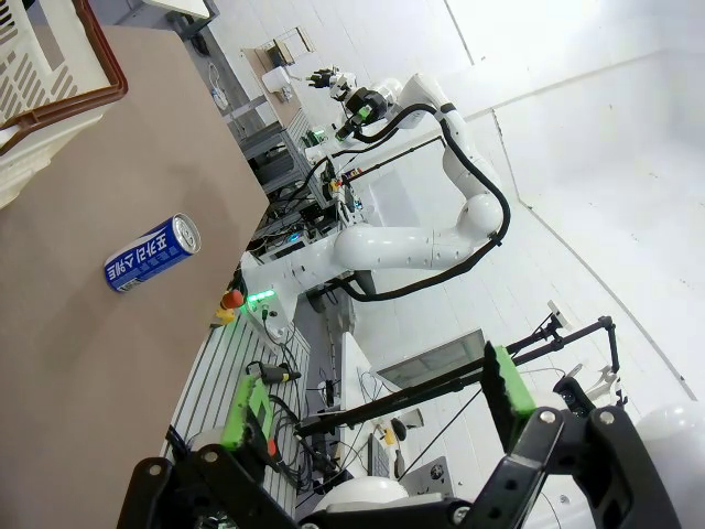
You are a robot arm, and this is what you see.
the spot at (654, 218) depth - 10 feet
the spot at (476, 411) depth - 9 feet
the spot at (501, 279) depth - 13 feet
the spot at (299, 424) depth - 3 feet
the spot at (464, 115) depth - 13 feet
